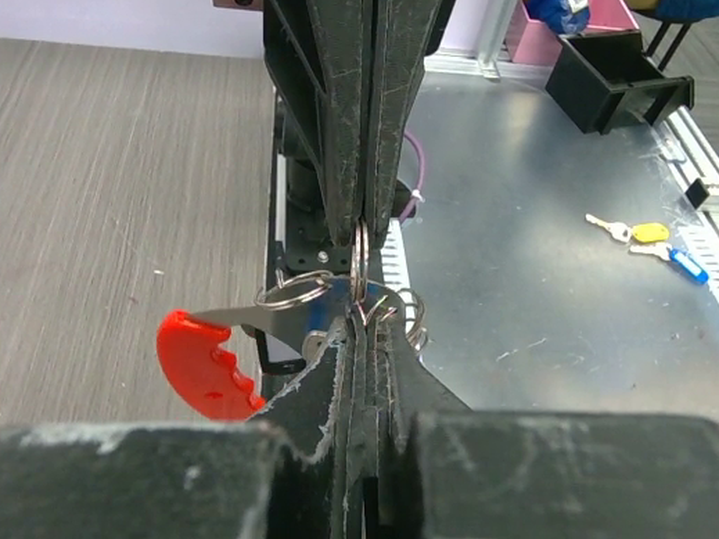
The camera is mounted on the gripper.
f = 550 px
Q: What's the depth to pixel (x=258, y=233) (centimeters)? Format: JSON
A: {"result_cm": 54.0}
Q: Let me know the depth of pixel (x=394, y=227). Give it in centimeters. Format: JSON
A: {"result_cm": 56.5}
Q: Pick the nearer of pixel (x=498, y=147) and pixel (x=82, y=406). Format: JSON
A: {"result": "pixel (x=82, y=406)"}
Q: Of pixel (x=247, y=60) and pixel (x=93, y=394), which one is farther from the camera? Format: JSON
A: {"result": "pixel (x=247, y=60)"}
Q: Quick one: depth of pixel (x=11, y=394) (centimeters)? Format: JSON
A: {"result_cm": 41.7}
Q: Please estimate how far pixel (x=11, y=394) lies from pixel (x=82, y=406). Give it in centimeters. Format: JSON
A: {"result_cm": 5.4}
